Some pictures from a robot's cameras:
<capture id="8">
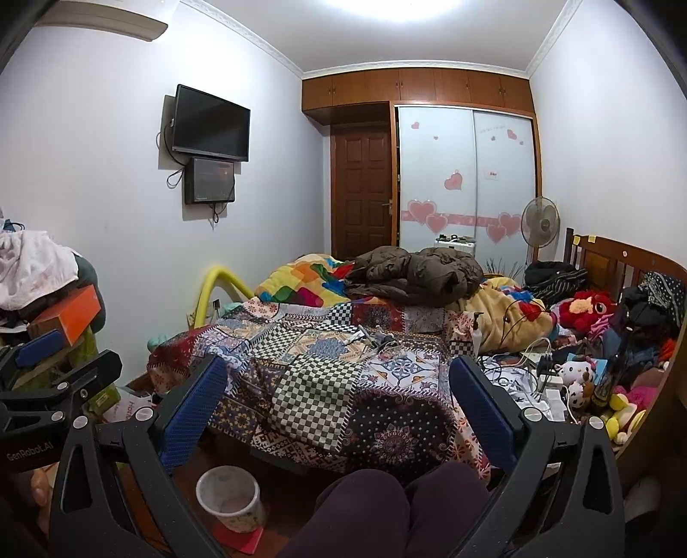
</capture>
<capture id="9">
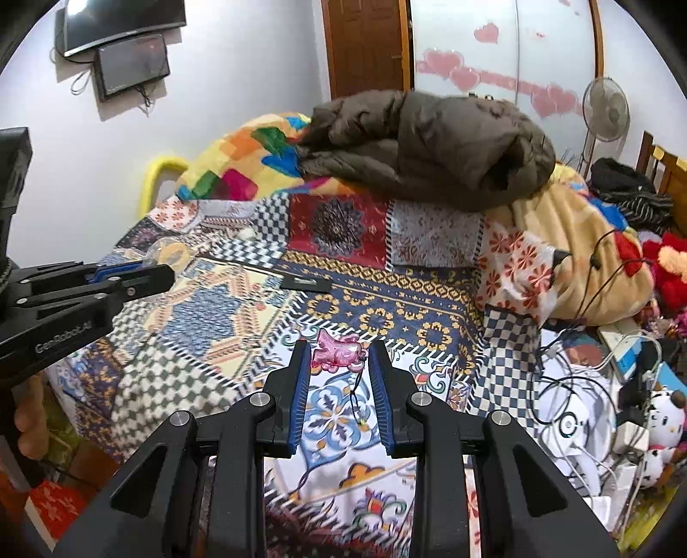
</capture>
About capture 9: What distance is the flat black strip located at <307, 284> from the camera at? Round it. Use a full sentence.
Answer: The range from the camera to the flat black strip located at <307, 284> is 0.4 m.
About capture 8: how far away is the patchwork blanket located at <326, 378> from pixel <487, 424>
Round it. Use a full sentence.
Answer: The patchwork blanket located at <326, 378> lies at a distance from pixel <487, 424> of about 0.6 m.
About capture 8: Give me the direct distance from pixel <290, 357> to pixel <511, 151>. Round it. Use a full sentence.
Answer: The distance from pixel <290, 357> to pixel <511, 151> is 2.7 m.
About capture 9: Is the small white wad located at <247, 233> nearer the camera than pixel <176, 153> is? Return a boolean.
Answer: True
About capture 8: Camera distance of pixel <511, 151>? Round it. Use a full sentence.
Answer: The depth of pixel <511, 151> is 1.9 m.
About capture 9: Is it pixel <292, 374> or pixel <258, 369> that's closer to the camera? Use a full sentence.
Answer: Between pixel <258, 369> and pixel <292, 374>, the nearer to the camera turns out to be pixel <292, 374>.
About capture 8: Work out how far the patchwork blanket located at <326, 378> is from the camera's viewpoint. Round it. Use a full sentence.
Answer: The patchwork blanket located at <326, 378> has a depth from the camera of 0.6 m.
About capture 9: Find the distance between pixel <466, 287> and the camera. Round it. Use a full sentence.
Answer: Pixel <466, 287> sits 0.3 m from the camera.
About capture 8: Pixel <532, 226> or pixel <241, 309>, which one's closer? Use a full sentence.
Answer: Of pixel <532, 226> and pixel <241, 309>, the one nearer the lens is pixel <241, 309>.
